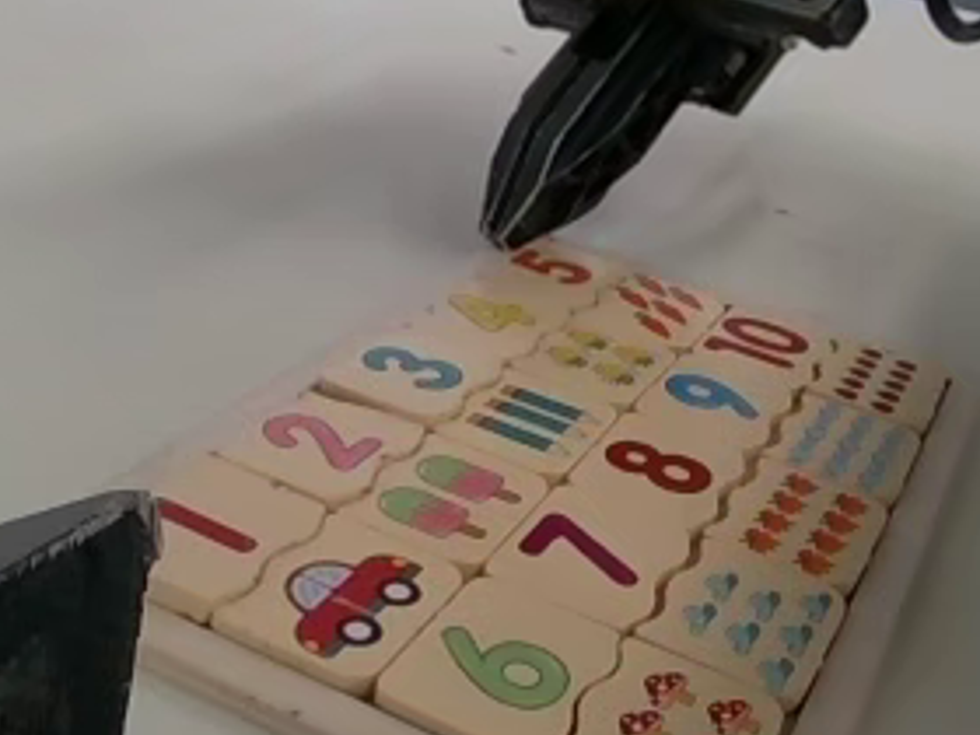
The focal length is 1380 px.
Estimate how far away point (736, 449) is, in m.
0.281
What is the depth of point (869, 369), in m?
0.328
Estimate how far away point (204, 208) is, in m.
0.356
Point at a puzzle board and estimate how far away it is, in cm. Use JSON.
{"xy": [558, 561], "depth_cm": 23.6}
